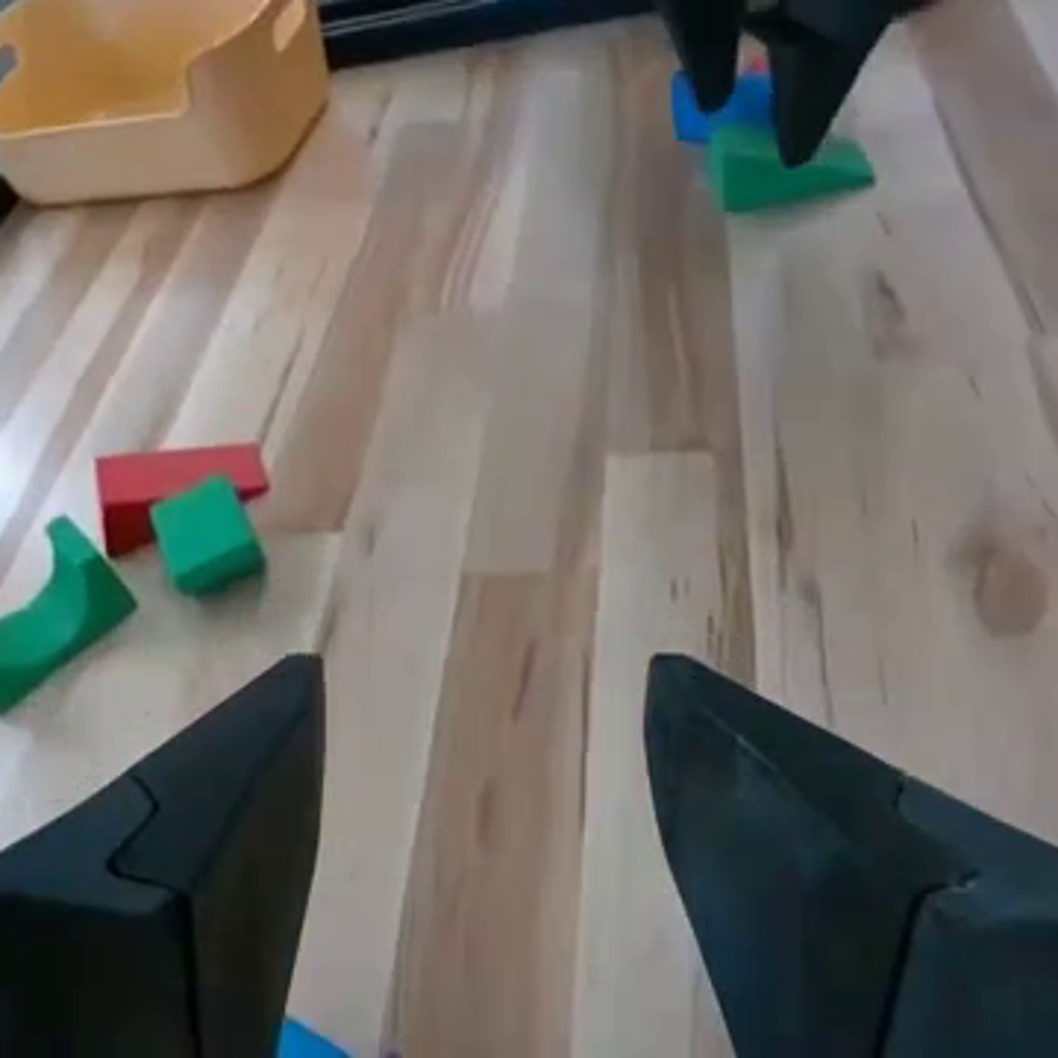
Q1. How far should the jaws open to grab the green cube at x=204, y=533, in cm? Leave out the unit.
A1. 3.1

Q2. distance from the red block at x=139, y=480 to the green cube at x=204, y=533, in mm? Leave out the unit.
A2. 46

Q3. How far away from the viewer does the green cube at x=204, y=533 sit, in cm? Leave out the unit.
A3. 31.6

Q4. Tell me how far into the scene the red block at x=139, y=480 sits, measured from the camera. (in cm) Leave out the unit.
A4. 34.5

